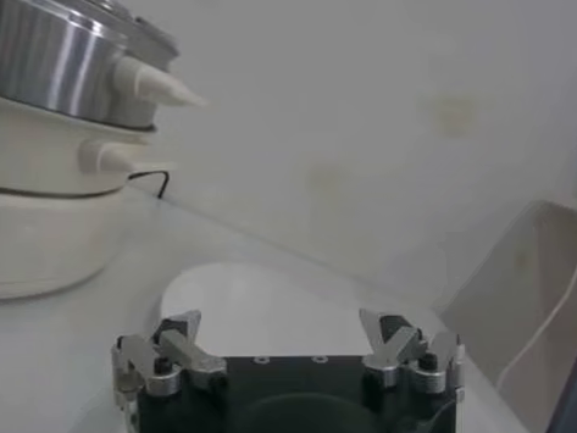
What depth does the camera see pixel 489,50 at? Tell me briefly.
Roughly 26.8 inches.
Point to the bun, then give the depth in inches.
This image doesn't seem to have a bun in it.
Do you have the table in sight? Write 1 for yes and 0 for no.
1
